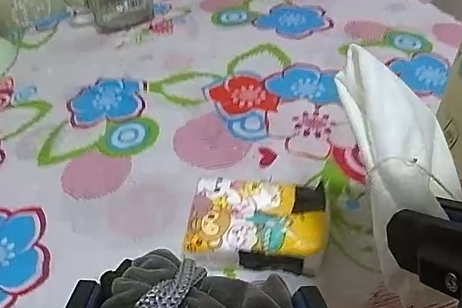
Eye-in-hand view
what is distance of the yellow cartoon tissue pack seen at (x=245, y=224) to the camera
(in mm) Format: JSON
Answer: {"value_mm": 232}
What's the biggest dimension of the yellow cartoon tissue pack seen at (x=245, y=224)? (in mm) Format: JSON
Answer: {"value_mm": 73}
